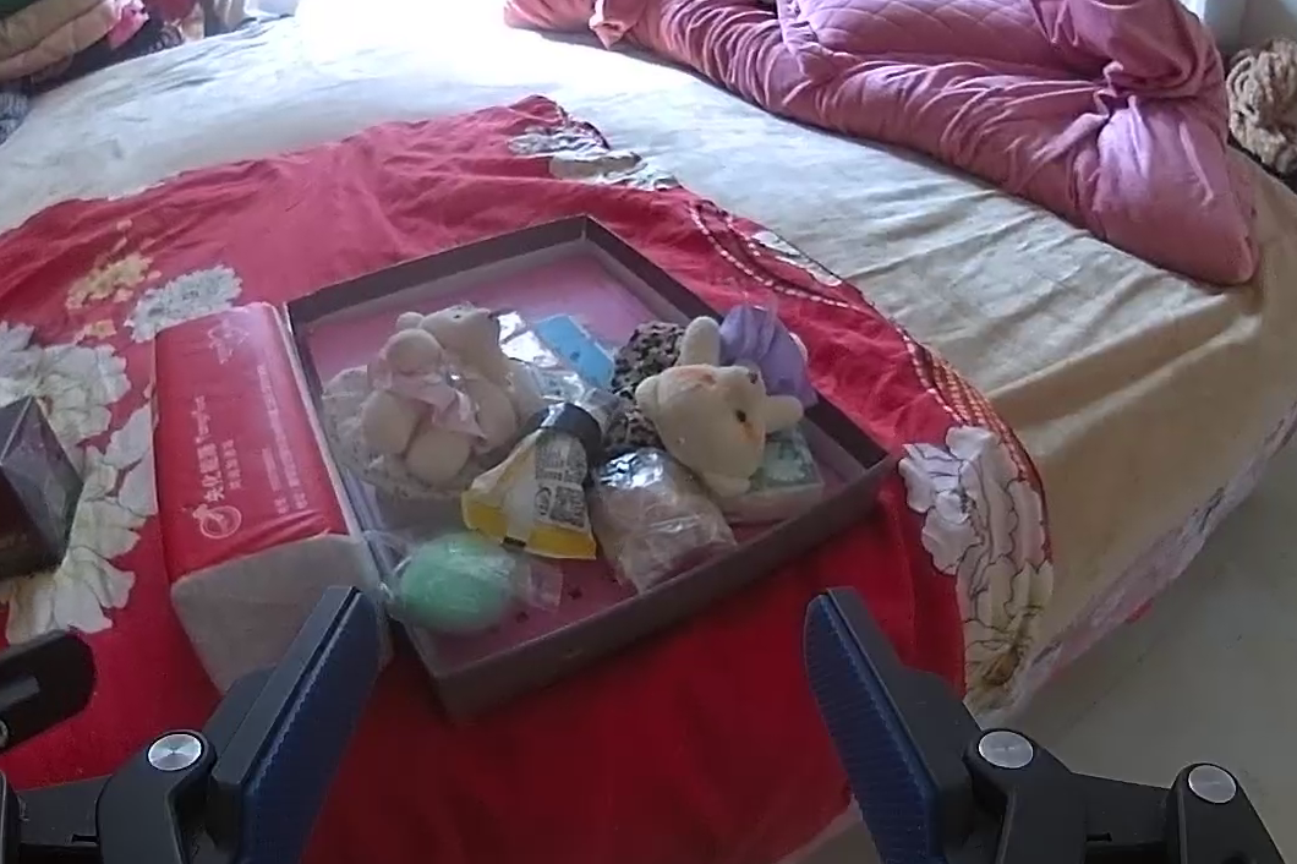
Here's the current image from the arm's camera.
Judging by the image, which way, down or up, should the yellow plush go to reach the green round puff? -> down
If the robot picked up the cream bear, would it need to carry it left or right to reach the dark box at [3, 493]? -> left
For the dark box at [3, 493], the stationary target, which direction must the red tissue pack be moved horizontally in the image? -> left
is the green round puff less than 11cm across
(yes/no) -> yes
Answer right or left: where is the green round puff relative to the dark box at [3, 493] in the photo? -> right
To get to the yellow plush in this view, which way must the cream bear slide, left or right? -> right
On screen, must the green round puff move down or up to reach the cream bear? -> up
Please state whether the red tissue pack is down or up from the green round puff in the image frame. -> up
